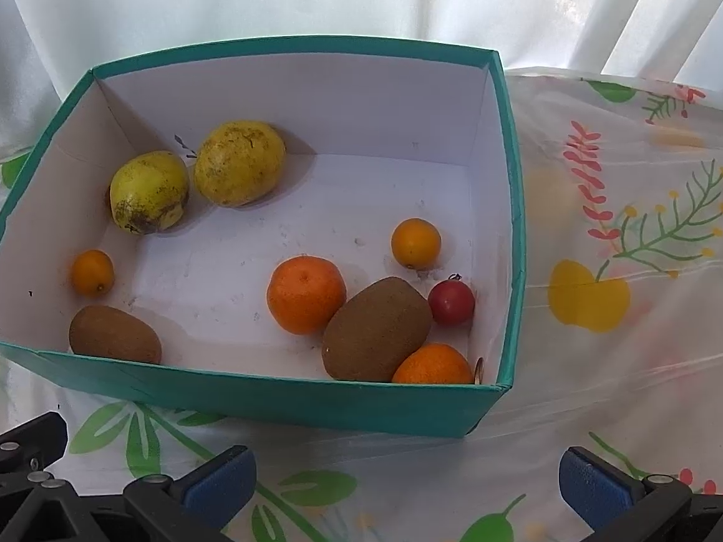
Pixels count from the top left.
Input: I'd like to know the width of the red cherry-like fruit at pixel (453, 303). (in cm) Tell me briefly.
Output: Looks like 2.6 centimeters.
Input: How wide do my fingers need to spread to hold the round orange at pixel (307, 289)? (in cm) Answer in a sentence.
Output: I'd estimate 4.6 centimeters.
